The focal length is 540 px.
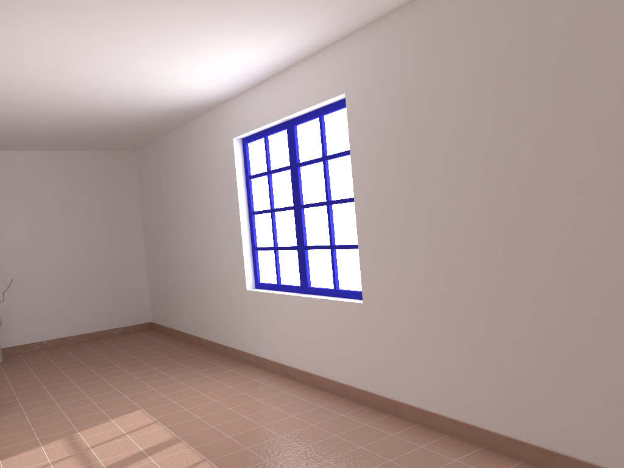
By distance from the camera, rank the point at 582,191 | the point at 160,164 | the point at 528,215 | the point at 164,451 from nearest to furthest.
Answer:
the point at 582,191, the point at 528,215, the point at 164,451, the point at 160,164

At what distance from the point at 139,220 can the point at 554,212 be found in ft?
20.2

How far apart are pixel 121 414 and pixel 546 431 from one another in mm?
2921

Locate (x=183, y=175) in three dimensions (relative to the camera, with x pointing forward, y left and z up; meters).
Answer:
(6.18, 1.47, 0.66)

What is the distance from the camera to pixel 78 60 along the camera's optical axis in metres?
3.59

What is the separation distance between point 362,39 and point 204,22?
1004mm

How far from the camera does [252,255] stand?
5.15 metres

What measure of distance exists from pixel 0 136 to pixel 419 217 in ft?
15.9

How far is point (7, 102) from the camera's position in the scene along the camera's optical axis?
14.7 feet

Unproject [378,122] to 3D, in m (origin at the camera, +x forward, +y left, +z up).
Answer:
(3.40, -0.42, 0.70)

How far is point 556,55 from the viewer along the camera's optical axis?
7.91 feet

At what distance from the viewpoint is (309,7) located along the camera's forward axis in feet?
10.0

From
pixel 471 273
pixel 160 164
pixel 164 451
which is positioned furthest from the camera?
pixel 160 164

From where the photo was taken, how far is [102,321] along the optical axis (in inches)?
284

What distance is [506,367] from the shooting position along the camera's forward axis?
2.77 m

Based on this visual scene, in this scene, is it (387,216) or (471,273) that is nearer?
(471,273)

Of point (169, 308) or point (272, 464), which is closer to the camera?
point (272, 464)

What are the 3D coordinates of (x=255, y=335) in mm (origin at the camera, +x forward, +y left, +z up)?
(5037, 531, -946)

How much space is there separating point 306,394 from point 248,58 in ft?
8.23

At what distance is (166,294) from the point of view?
275 inches

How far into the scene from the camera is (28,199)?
6.77 metres

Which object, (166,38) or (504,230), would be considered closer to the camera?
(504,230)

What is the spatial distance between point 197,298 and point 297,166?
2453mm
